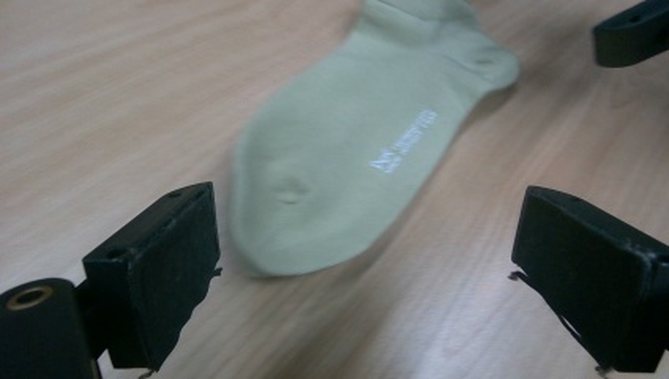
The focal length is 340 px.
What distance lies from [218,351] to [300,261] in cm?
4.3

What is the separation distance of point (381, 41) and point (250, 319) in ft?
0.511

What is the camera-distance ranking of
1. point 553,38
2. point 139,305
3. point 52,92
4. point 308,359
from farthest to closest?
point 553,38 → point 52,92 → point 308,359 → point 139,305

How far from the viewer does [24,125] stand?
0.480 ft

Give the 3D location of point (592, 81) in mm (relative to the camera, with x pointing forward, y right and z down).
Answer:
(215, 164, -69)

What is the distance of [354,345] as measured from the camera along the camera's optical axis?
128mm

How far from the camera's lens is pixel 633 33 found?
0.126m

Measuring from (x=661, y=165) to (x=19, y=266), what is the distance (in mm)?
308

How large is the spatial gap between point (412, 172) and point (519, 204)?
0.181ft

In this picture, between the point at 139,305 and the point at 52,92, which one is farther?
the point at 52,92

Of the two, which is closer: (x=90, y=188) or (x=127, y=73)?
(x=90, y=188)

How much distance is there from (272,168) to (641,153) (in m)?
0.207

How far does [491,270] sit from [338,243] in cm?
6.8

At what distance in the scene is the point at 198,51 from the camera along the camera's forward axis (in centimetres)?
17.8

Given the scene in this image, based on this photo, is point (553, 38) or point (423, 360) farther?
point (553, 38)

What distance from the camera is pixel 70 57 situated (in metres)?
0.165

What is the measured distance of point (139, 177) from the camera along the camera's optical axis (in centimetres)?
14.3

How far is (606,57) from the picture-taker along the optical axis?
13.6 centimetres

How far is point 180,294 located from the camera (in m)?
0.076

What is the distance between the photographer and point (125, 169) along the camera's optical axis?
5.67 inches

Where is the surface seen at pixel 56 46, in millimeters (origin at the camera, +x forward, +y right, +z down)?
(166, -136, -70)

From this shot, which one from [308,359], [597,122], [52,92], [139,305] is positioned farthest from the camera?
[597,122]

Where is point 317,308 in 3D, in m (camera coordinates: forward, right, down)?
(0.132, -0.006, 0.046)
